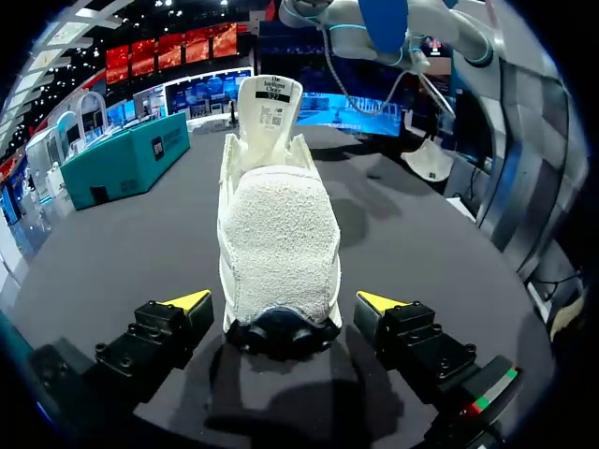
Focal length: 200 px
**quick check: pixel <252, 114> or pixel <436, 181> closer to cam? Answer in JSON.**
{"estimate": "pixel <252, 114>"}

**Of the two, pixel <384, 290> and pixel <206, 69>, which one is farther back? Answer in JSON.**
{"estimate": "pixel <206, 69>"}

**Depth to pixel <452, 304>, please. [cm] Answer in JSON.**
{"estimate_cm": 14.1}

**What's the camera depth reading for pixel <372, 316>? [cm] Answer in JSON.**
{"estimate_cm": 8.1}

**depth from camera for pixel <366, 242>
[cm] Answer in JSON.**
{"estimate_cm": 22.2}

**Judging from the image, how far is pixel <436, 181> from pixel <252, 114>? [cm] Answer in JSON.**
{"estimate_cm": 196.1}

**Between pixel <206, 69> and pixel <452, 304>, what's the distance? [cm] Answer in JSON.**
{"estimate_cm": 628.4}

